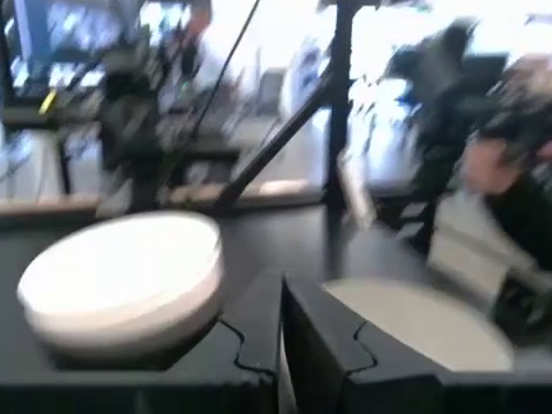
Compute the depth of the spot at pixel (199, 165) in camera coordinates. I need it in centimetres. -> 114.3
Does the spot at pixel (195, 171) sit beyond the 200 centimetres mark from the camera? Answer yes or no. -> no
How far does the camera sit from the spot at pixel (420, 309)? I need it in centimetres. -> 36.2
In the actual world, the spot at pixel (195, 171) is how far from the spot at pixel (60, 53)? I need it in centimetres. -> 53.3
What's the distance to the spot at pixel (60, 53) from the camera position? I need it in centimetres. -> 116.6
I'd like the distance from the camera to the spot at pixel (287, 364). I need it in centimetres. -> 9.1
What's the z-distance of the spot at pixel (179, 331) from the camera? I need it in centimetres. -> 30.1
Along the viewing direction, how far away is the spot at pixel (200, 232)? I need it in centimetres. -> 36.7
